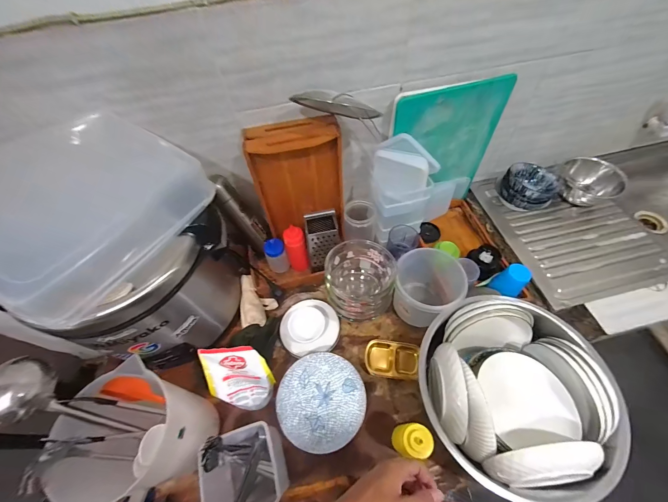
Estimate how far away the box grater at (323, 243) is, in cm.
81.0
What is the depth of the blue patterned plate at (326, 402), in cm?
65.5
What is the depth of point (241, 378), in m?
0.62
